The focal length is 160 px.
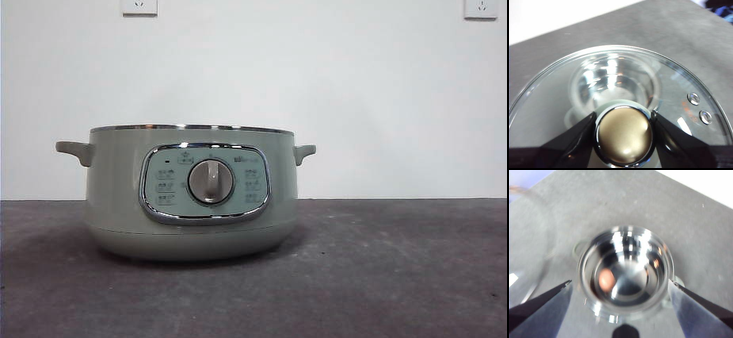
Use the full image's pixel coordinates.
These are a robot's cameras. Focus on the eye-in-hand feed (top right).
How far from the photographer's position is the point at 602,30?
0.75 meters

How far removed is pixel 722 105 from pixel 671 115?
464 mm

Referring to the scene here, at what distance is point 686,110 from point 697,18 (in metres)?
0.82

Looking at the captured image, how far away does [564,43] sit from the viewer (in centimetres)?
68.9

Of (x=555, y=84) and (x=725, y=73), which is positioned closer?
(x=555, y=84)

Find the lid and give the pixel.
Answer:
(677,91)

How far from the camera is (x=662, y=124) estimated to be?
104 mm

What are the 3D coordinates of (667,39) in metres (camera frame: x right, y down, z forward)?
(0.203, -0.205, 0.733)

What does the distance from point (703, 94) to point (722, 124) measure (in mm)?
38

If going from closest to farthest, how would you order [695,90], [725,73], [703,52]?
[695,90] → [725,73] → [703,52]

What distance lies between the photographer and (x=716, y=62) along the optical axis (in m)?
0.67

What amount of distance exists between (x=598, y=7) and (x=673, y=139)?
0.82 m

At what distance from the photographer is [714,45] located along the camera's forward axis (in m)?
0.73

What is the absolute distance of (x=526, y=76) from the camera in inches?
22.69

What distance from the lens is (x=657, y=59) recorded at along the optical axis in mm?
203

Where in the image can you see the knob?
(624, 134)

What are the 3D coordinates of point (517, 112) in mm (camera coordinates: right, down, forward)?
(-103, 27, 154)

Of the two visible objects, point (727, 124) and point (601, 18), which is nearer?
point (727, 124)

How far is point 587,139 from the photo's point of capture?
0.10m
